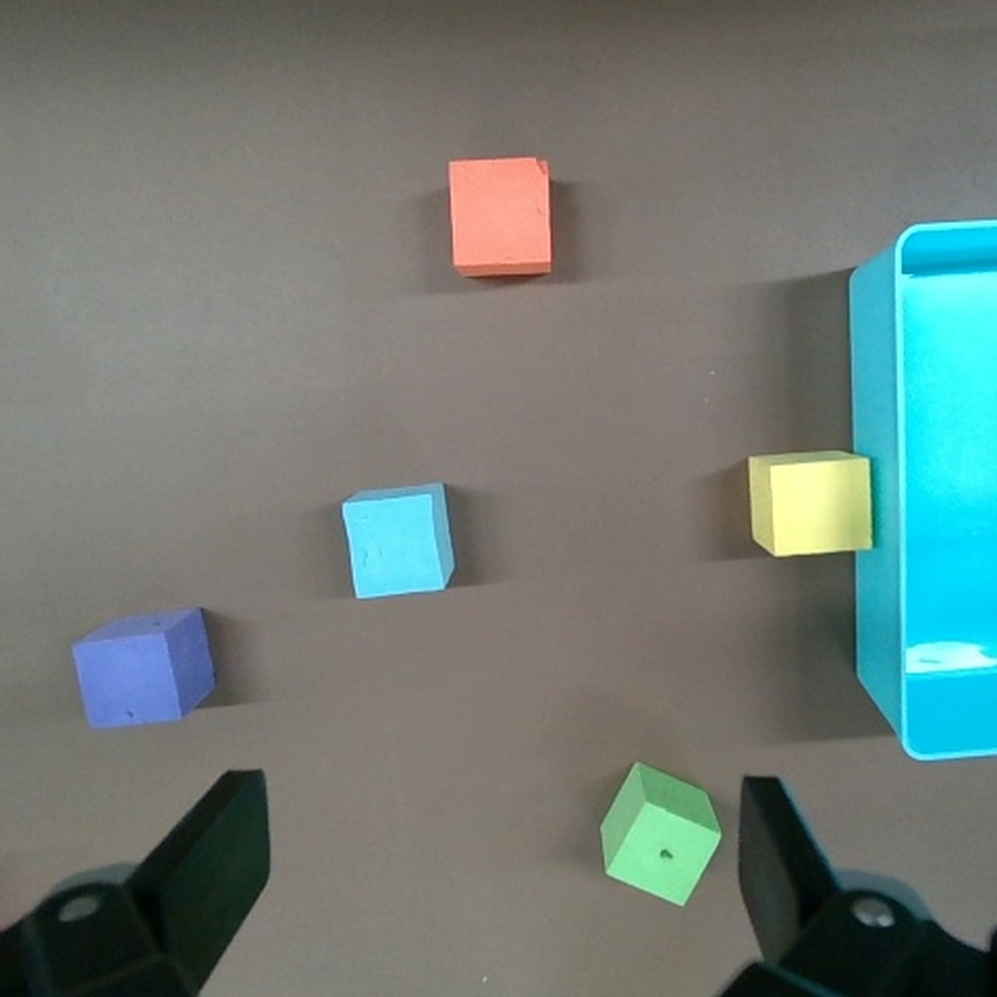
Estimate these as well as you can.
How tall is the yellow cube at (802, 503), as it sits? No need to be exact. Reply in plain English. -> It's 57 mm tall.
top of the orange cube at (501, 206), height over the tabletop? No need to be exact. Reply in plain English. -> Its top is 62 mm up.
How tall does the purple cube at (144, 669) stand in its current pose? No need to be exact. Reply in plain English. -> I'd say 58 mm.
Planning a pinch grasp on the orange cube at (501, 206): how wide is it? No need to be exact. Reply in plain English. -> Probably around 59 mm.
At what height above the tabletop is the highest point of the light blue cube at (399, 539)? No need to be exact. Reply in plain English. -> It reaches 63 mm.
